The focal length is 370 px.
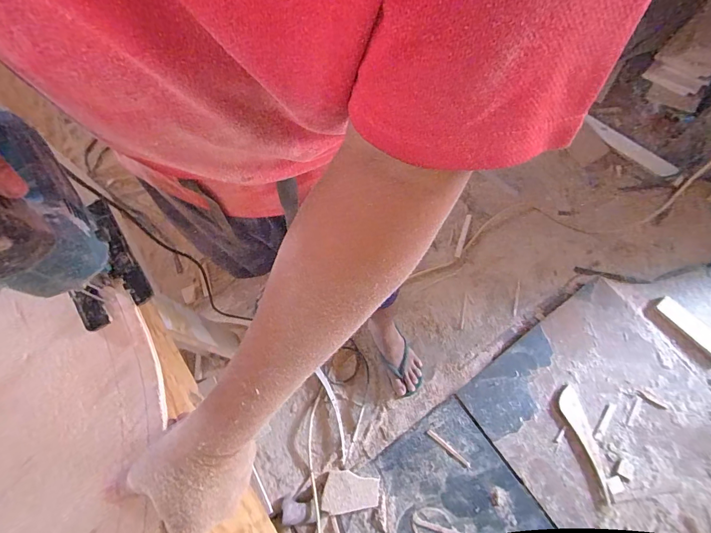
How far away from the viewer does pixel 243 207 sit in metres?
0.467

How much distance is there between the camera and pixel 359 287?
22.1 cm

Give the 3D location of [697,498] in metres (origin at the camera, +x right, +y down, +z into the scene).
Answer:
(0.866, 0.588, 0.943)

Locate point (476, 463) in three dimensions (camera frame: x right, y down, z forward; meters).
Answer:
(0.328, 0.534, 1.009)

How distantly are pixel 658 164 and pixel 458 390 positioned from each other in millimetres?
1059

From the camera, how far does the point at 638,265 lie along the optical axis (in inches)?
45.89

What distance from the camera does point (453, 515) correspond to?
3.206 ft

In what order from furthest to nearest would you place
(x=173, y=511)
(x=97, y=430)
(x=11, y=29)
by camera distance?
(x=97, y=430) > (x=173, y=511) > (x=11, y=29)

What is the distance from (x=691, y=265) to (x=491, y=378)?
73.1cm

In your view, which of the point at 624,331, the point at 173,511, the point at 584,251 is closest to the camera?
the point at 173,511

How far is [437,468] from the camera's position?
39.83 inches

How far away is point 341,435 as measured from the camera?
1.047 metres

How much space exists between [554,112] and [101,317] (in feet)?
1.377

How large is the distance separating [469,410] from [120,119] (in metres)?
1.068

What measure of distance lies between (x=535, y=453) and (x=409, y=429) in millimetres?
339

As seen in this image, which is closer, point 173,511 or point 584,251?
point 173,511

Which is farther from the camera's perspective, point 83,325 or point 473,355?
point 473,355

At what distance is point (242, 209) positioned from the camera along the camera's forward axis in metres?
0.472

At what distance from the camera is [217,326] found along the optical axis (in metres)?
1.160

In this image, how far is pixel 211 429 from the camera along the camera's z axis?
252 millimetres

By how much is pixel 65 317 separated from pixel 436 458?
950 mm

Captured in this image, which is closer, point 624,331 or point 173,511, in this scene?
point 173,511

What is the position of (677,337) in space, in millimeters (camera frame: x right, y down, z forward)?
(937, 206, 1084)
